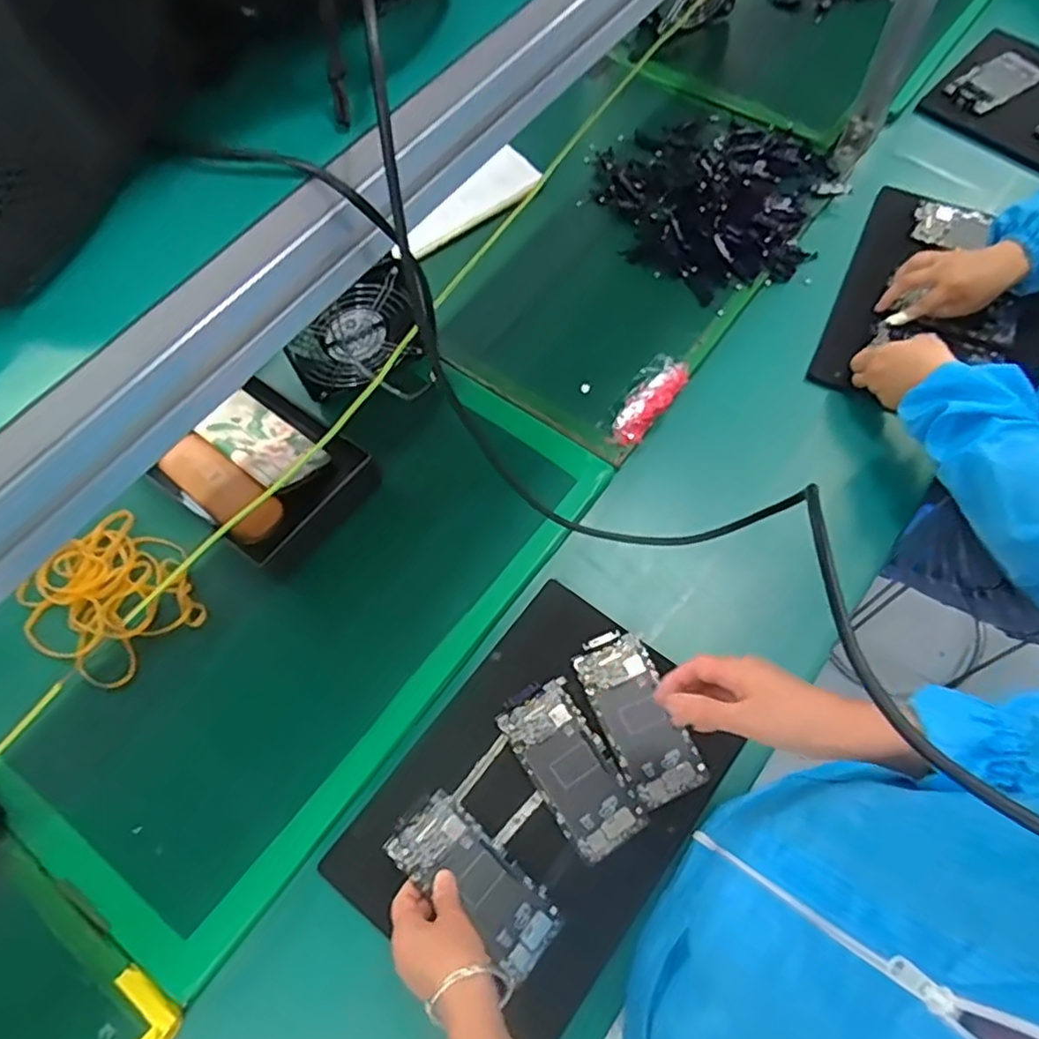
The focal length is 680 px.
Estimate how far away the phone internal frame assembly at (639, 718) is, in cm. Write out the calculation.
Endpoints: (596, 637), (679, 798)
Real size ≈ 17.2 cm
Size in the image = √((679 - 596)² + (798 - 637)²) = 181 px
Depth = focal length × real size / size in the image = 680 × 17.2 / 181 = 64.6 cm
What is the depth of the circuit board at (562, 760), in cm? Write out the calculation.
Endpoints: (524, 698), (619, 847)
Real size ≈ 16.6 cm
Size in the image = √((619 - 524)² + (847 - 698)²) = 177 px
Depth = focal length × real size / size in the image = 680 × 16.6 / 177 = 63.8 cm
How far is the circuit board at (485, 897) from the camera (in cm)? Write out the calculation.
Endpoints: (409, 814), (541, 958)
Real size ≈ 16.7 cm
Size in the image = √((541 - 409)² + (958 - 814)²) = 195 px
Depth = focal length × real size / size in the image = 680 × 16.7 / 195 = 58.2 cm
